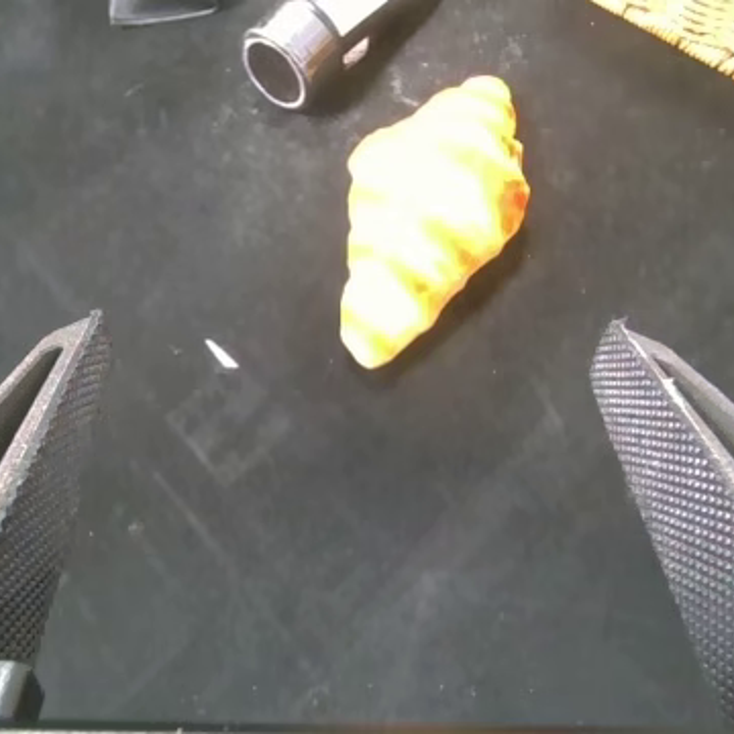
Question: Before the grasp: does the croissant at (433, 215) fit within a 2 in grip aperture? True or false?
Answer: false

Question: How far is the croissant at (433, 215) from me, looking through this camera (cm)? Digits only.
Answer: 28.8

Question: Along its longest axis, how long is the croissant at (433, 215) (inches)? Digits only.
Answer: 4.9

